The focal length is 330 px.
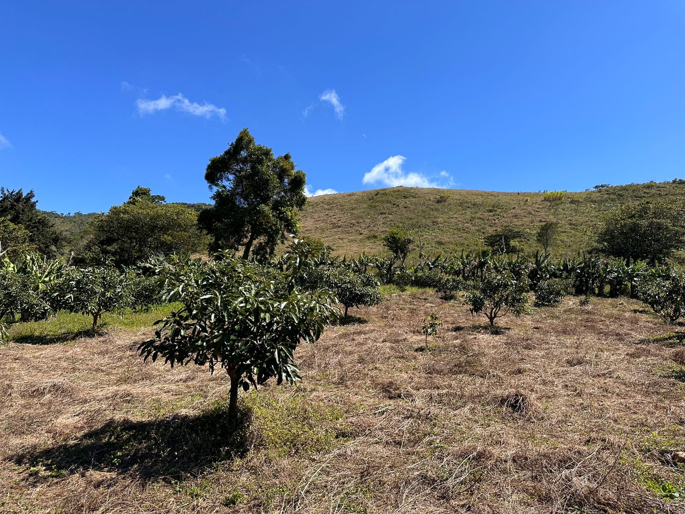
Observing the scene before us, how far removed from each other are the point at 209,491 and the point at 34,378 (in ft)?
21.2

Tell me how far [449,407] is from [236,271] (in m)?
4.59

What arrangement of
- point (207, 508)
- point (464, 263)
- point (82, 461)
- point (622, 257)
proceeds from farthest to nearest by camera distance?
1. point (622, 257)
2. point (464, 263)
3. point (82, 461)
4. point (207, 508)

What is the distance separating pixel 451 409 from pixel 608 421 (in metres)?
2.52

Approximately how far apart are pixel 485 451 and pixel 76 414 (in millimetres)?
6899

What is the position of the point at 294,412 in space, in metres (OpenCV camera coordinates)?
(-0.85, 2.77, 5.95)

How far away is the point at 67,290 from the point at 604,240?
42438 mm

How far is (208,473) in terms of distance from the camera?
434 centimetres

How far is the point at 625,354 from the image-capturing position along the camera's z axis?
31.2ft

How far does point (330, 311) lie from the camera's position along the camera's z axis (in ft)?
16.2

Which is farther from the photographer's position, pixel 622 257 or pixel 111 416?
pixel 622 257

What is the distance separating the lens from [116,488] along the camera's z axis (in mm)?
4027

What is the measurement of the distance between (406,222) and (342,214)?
1359 centimetres

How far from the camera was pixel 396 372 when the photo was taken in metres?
8.24

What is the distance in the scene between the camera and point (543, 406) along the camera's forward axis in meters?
6.22

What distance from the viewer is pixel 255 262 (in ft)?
29.2

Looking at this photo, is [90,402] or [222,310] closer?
[222,310]

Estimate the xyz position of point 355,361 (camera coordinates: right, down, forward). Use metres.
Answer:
(0.36, 2.85, 9.09)

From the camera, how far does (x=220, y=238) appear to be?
77.5 feet

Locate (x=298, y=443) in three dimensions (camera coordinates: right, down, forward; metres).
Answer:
(-0.66, 2.79, 5.01)

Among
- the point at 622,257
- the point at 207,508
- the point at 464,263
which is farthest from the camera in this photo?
the point at 622,257

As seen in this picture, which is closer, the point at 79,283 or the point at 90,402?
the point at 90,402

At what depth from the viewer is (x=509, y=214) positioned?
4906cm
